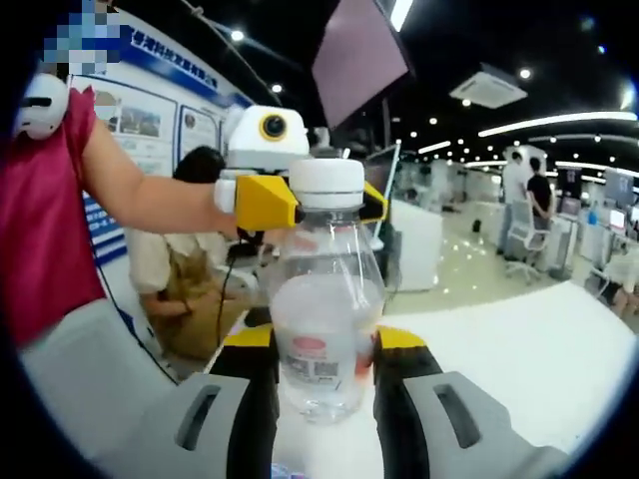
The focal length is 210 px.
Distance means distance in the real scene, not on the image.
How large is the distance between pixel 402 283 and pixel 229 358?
214.2cm

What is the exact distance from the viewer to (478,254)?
2.902 m

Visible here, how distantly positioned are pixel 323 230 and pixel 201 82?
259.3cm

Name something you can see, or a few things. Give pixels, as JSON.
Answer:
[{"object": "white desk", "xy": [559, 350]}]

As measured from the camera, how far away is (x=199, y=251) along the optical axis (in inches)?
27.45

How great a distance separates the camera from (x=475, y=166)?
3999mm

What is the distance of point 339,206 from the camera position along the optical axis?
79 millimetres

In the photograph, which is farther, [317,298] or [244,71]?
[244,71]

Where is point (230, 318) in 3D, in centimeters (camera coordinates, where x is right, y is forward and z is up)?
(-31.4, 62.5, -27.9)

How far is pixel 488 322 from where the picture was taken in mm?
357

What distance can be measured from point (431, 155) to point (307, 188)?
208.44 inches

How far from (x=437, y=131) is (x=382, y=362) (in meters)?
5.464

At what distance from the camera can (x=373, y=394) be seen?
0.808ft

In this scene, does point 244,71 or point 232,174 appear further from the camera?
point 244,71

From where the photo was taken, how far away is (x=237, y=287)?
2.681 feet

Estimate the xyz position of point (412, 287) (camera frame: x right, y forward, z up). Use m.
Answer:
(0.913, 1.997, -0.535)

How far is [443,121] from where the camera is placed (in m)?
3.702

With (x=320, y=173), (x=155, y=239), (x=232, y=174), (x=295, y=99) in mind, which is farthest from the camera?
(x=295, y=99)
